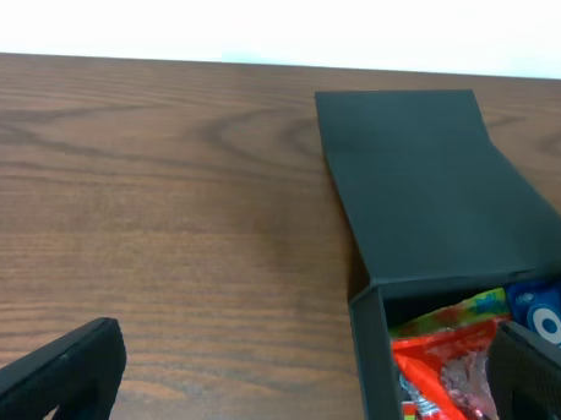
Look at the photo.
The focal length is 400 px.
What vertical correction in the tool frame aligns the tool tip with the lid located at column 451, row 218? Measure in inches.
For the arm to point straight at the lid located at column 451, row 218, its up/down shift in the end effector's frame is 3.9 in down.
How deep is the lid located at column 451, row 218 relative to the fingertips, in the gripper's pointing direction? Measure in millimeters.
241 mm ahead.
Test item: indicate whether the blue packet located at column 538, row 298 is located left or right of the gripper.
Right, judging by the image.
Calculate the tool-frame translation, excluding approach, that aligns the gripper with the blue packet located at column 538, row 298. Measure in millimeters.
Move the gripper 205 mm right and 156 mm down.
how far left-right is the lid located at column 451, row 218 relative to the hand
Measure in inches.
5.2 in right.
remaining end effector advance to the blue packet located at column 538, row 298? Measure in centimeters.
Approx. 20.1 cm.
